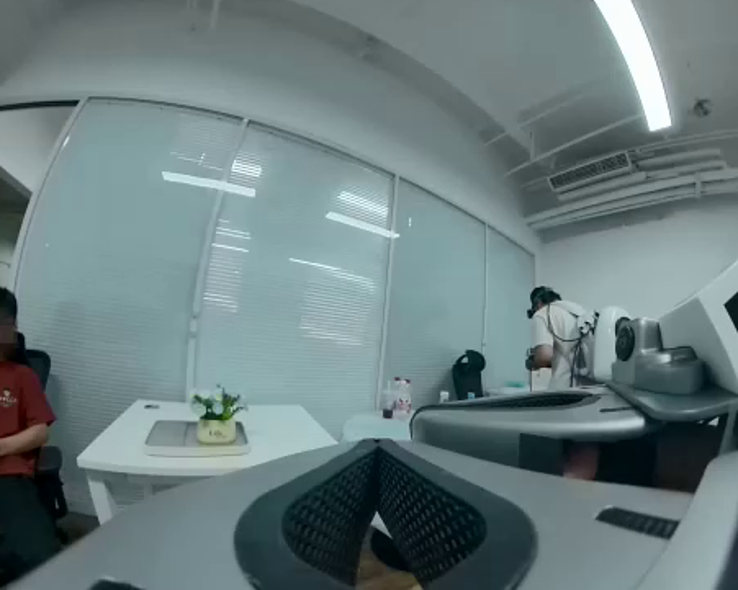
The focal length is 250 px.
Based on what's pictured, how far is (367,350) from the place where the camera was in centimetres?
154.8

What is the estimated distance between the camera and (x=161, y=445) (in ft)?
1.677

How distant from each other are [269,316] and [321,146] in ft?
3.843

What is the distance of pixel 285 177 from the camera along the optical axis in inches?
55.81

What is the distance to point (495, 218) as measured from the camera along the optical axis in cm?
241.7

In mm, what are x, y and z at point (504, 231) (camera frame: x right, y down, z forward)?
(1480, -722, 2486)

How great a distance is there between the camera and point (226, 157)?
1.245 m

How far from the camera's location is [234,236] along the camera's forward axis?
1.247 meters

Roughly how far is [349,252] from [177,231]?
0.986 metres

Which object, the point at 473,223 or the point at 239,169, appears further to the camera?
the point at 473,223

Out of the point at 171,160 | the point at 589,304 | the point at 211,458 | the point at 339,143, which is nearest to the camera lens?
the point at 211,458

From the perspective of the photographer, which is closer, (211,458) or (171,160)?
(211,458)

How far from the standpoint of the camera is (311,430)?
2.923ft

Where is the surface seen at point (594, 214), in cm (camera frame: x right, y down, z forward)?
(252.0, -96.1, 215.1)

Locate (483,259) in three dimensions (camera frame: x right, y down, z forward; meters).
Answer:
(1.096, -0.359, 2.245)

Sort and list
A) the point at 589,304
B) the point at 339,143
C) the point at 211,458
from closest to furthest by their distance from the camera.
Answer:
1. the point at 211,458
2. the point at 339,143
3. the point at 589,304

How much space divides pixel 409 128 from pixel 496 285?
1685mm

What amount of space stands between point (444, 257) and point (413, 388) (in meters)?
1.068

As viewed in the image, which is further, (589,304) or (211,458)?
(589,304)

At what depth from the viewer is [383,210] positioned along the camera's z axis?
1730 mm

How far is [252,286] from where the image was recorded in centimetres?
126.8

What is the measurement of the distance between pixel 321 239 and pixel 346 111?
1.078 metres

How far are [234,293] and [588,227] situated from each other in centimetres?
366.9
